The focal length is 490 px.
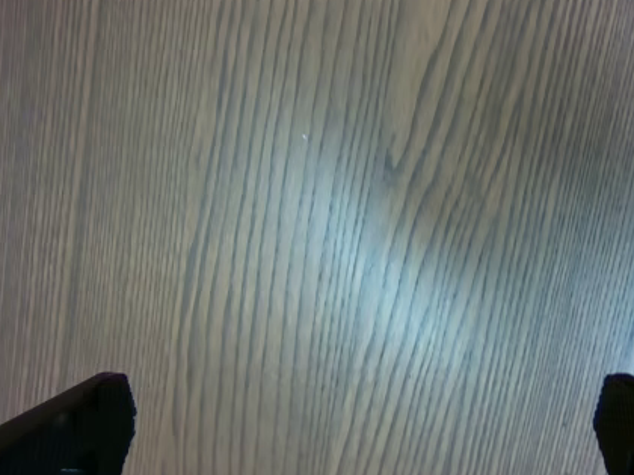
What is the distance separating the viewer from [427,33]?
0.925ft

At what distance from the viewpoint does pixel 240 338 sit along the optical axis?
0.335m

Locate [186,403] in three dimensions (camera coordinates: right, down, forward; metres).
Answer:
(-0.090, 0.115, 0.351)

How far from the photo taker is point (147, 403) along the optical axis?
1.174ft

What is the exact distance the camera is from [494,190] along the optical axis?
28.6 centimetres

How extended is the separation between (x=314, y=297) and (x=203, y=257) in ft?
0.261

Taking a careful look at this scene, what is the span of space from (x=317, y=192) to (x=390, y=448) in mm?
175

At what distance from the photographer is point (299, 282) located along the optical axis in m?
0.321

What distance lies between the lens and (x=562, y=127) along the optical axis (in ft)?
0.894

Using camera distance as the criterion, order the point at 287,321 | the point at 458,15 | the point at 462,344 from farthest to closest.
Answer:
the point at 287,321 → the point at 462,344 → the point at 458,15

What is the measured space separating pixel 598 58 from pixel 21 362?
437 millimetres

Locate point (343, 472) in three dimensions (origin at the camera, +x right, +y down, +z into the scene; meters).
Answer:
(0.019, 0.158, 0.333)

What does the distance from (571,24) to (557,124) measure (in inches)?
2.23

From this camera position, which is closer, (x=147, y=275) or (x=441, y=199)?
(x=441, y=199)

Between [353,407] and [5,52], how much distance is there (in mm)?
336

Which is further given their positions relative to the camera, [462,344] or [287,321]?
[287,321]

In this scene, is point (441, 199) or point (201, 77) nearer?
point (441, 199)

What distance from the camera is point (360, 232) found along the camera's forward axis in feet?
1.009

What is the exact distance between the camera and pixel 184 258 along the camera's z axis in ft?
1.103

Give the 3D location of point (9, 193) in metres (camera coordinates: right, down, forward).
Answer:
(-0.214, -0.031, 0.359)

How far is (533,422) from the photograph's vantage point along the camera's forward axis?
0.300 meters

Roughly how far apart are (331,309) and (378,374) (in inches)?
2.05

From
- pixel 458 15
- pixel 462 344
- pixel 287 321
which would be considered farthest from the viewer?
pixel 287 321
